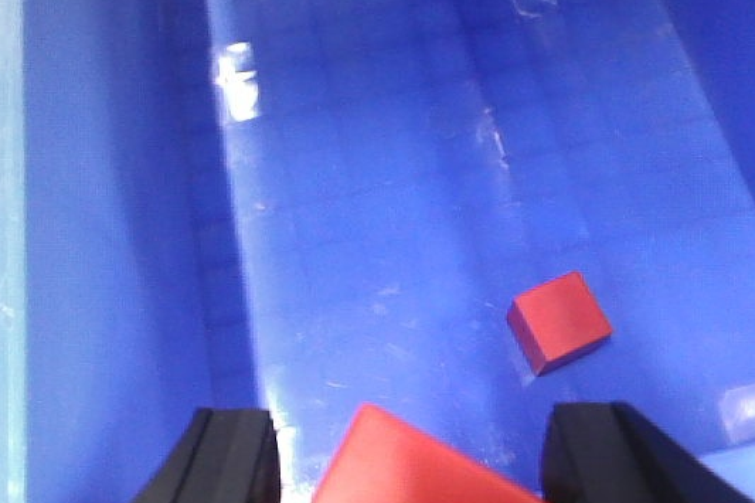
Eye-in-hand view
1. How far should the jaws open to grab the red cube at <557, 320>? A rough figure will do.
43 millimeters.
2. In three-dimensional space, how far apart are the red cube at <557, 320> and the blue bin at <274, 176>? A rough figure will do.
182 millimeters.
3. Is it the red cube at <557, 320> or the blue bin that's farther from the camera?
The blue bin.
